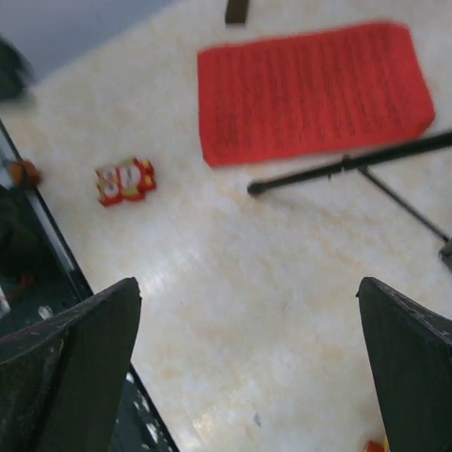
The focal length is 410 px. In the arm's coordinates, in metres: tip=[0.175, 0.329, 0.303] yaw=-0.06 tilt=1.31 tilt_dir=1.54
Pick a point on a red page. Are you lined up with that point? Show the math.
Red page: pixel (314, 93)
Where the gripper would land if it went straight down: (280, 370)
Offset right in the image ≈ 0.051 m
Offset up in the image ≈ 0.349 m
Image right, in the arm's axes = (cos(yaw), sin(yaw)) = (cos(-0.06), sin(-0.06)) = (0.998, -0.060)
Image up, in the arm's axes = (-sin(yaw), cos(yaw)) = (0.060, 0.998)
Move = offset right × image right + offset up × image up = 0.051 × (0.998, -0.060) + 0.349 × (0.060, 0.998) = (0.072, 0.345) m
New position = tip + move = (0.175, 0.329) + (0.072, 0.345) = (0.247, 0.674) m
Distance to move = √(0.072² + 0.345²) = 0.352 m
Lined up (within 0.02 m)? 0.352 ≥ 0.02, so no
